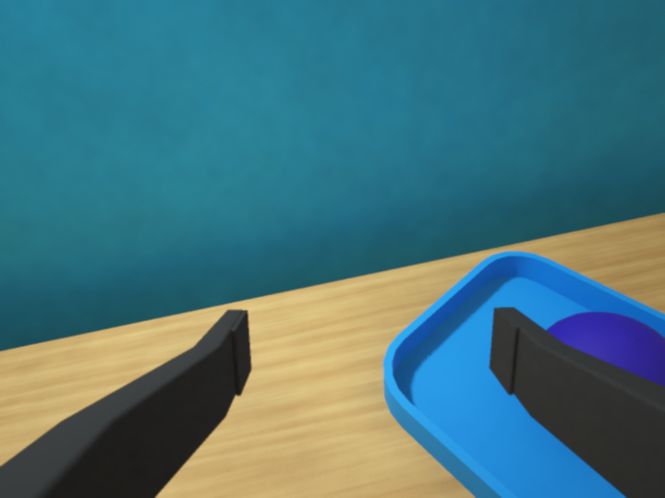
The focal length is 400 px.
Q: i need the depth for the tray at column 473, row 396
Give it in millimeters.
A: 234 millimeters.
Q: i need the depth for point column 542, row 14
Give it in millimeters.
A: 276 millimeters.
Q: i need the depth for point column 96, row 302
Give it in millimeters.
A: 367 millimeters.
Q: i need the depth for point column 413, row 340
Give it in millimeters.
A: 254 millimeters.
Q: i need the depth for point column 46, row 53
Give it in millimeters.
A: 235 millimeters.
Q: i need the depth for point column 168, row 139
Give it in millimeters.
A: 282 millimeters.
